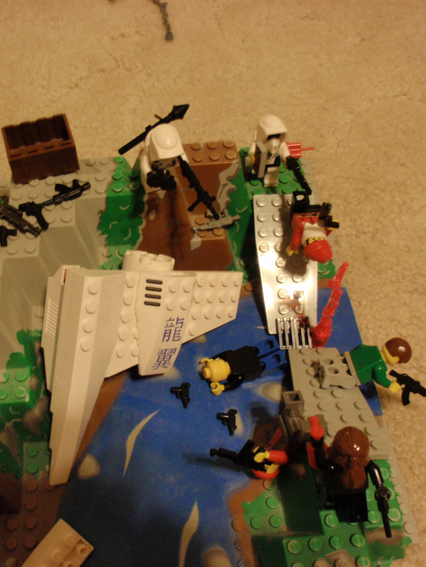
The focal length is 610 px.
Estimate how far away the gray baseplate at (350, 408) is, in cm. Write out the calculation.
Edges: (317, 348), (413, 541)
True size ≈ 9.2 cm
Apparent size = sqrt((413 - 317)^2 + (541 - 348)^2) = 216 px
Distance from the camera = focal length * true size / apparent size = 610 * 9.2 / 216 = 26.0 cm
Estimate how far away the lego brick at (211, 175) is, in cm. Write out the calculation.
Edges: (220, 141), (220, 212)
True size ≈ 3.6 cm
Apparent size = 212 - 141 = 71 px
Distance from the camera = focal length * true size / apparent size = 610 * 3.6 / 71 = 30.9 cm
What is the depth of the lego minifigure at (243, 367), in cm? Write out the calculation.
Edges: (203, 376), (279, 349)
True size ≈ 3.9 cm
Apparent size = sqrt((279 - 203)^2 + (376 - 349)^2) = 81 px
Distance from the camera = focal length * true size / apparent size = 610 * 3.9 / 81 = 29.4 cm
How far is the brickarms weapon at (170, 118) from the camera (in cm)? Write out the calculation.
Edges: (123, 154), (187, 104)
True size ≈ 3.9 cm
Apparent size = sqrt((187 - 123)^2 + (154 - 104)^2) = 81 px
Distance from the camera = focal length * true size / apparent size = 610 * 3.9 / 81 = 29.4 cm
